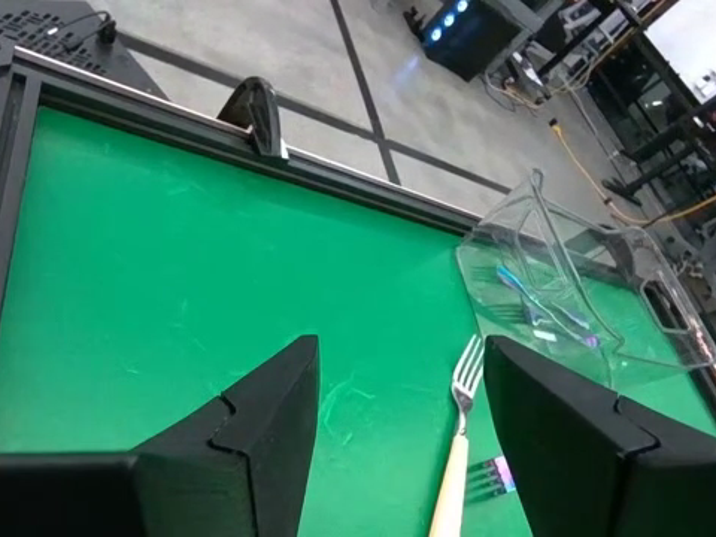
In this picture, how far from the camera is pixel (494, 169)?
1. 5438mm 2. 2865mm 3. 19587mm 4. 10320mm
2
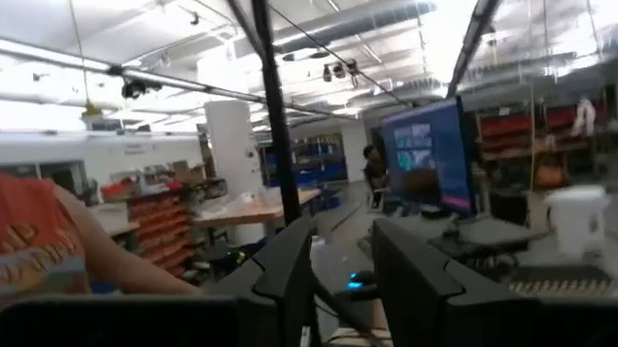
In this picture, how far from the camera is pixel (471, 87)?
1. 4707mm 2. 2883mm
1
